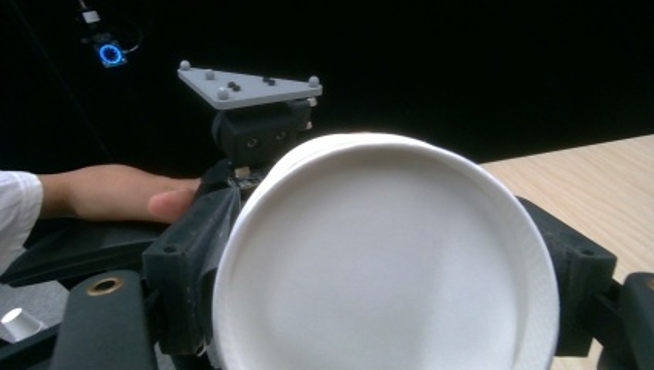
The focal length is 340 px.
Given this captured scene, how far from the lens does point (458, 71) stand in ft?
3.515

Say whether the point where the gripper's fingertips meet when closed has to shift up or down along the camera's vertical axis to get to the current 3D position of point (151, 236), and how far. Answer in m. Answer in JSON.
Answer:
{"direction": "down", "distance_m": 0.048}

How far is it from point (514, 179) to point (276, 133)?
344 millimetres

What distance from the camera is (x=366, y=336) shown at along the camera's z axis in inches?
2.75

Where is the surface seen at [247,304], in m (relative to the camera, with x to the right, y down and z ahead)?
(-0.016, 0.024, 0.067)

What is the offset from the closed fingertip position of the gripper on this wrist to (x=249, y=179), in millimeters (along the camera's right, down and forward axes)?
(-56, -10, 94)

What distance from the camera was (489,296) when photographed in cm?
7.0

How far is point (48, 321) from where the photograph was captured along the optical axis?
1.250 m

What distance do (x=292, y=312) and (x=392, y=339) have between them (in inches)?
0.87

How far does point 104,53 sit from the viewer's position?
1.030 m

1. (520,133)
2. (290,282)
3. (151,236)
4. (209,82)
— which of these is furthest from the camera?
(520,133)

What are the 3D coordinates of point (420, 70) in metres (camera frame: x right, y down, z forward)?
(0.301, -0.367, 1.071)

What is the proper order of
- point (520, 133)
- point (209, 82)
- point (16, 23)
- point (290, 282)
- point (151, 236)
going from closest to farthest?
point (290, 282)
point (209, 82)
point (151, 236)
point (16, 23)
point (520, 133)

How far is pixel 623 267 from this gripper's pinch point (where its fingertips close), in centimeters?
31.6

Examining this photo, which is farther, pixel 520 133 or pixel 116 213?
pixel 520 133

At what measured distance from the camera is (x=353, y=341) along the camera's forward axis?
0.070 meters

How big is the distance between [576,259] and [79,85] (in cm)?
131.3

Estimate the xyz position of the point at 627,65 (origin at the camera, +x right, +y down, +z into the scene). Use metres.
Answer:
(0.967, -0.384, 1.072)

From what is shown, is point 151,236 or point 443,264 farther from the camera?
point 151,236

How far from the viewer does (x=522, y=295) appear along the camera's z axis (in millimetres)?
70

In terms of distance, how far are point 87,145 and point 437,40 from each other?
118.0 cm

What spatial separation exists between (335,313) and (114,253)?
1.211 feet

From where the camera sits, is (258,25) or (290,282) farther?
(258,25)

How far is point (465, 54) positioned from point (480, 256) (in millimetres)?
1132

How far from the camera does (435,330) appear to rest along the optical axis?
2.77 inches

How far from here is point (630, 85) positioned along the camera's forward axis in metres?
1.106

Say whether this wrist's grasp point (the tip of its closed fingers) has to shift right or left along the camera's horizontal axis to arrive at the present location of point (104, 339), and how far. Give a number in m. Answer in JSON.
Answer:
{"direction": "left", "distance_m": 0.042}
